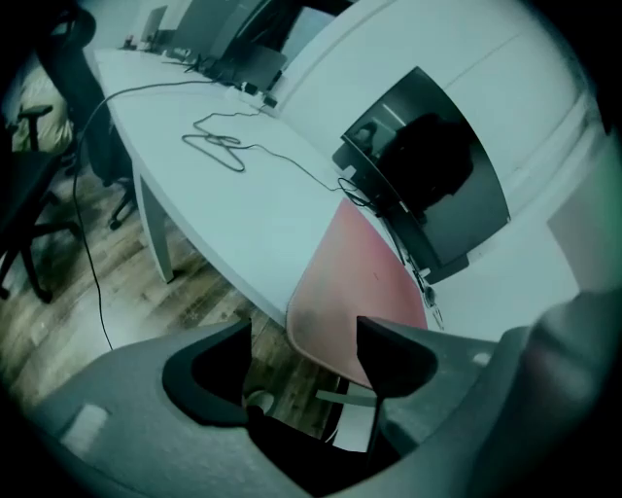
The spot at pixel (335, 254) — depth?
21 centimeters
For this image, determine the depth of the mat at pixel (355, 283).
20 centimeters
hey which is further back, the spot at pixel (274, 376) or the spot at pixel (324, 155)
The spot at pixel (274, 376)
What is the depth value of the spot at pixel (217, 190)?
13 centimeters
